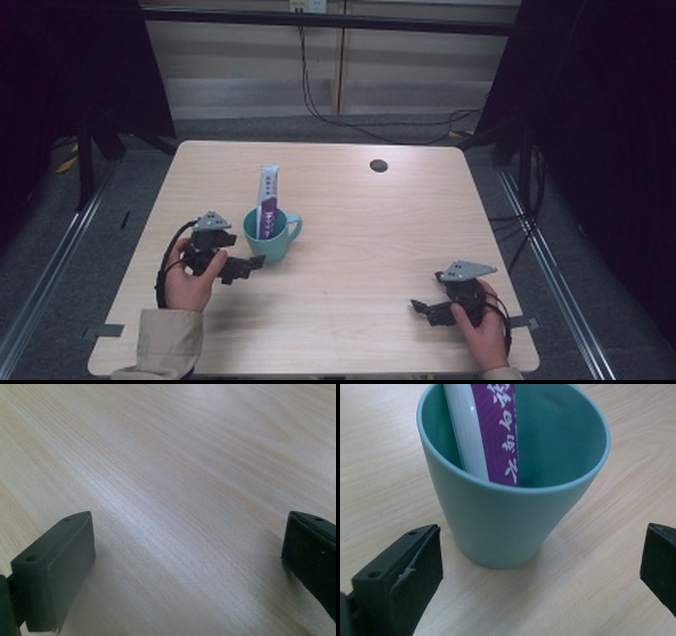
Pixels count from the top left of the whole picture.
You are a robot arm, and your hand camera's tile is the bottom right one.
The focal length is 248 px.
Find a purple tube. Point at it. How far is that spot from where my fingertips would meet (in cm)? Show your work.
Where the fingertips would meet: at (539, 537), depth ≈ 11.4 cm
Purple tube: at (496, 431), depth ≈ 12.3 cm
Forward = object depth - fingertip depth = 12.3 - 11.4 = 0.9 cm
Right of the fingertips ≈ -2.0 cm
Down from the fingertips ≈ -5.2 cm
Straight-line distance = sqrt(forward^2 + right^2 + down^2) = sqrt(0.9^2 + (-2.0)^2 + (-5.2)^2) = 5.6 cm
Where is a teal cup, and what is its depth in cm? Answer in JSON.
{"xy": [512, 492], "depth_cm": 8.9}
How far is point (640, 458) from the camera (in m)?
0.268
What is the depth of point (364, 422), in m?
0.231
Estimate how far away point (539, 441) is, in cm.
16.3
